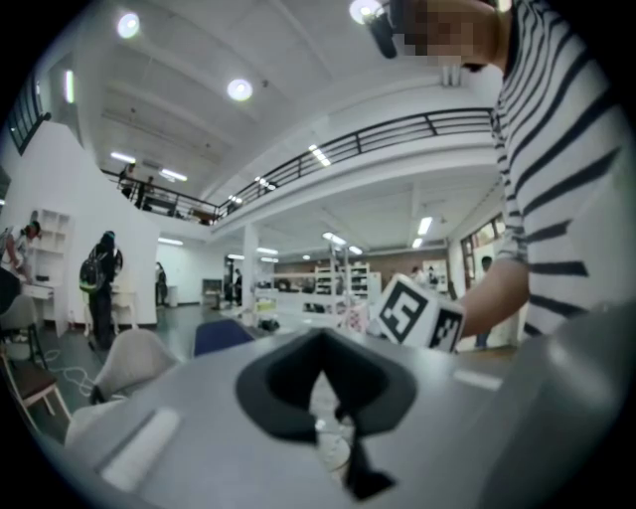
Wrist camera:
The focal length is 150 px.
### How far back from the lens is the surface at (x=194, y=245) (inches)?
Depth: 185.6 inches.

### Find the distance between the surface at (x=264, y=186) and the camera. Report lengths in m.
The surface at (x=264, y=186) sits about 3.677 metres away.

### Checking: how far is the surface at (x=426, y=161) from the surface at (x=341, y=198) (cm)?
Somewhere around 143.1 centimetres.

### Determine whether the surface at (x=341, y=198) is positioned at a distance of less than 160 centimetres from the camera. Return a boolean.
false

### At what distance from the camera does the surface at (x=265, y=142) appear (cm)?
It's 366.2 centimetres away.

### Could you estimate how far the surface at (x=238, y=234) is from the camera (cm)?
It's about 424.8 centimetres away.

